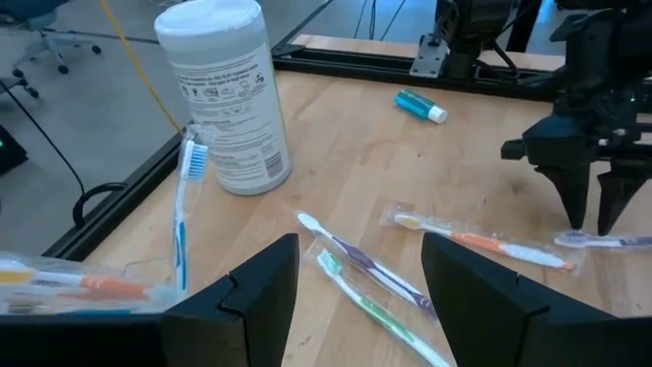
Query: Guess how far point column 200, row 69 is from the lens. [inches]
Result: 12.2
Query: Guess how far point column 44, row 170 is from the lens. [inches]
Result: 73.7
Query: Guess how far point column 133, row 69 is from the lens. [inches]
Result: 106.6
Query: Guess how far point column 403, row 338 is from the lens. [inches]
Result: 11.4
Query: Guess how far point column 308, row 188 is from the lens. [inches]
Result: 17.2
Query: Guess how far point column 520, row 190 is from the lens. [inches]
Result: 16.0
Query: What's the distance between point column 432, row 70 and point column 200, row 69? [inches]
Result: 16.8
